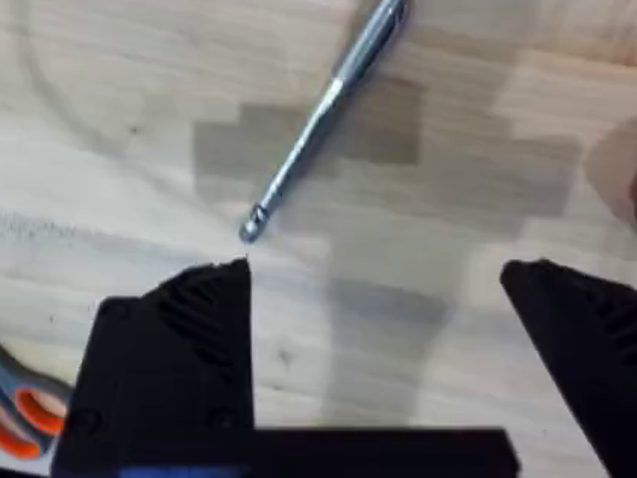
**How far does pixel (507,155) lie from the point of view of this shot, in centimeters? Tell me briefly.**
The z-distance from the camera to pixel (507,155) is 28.3 centimetres.

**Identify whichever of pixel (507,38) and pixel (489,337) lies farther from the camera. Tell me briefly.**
When pixel (507,38) and pixel (489,337) are compared by camera distance, the farther is pixel (489,337).

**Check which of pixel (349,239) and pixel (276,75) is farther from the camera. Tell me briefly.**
Measured from the camera, the farther of pixel (349,239) and pixel (276,75) is pixel (349,239).

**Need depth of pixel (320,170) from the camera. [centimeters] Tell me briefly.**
Pixel (320,170) is at a depth of 28.5 centimetres.

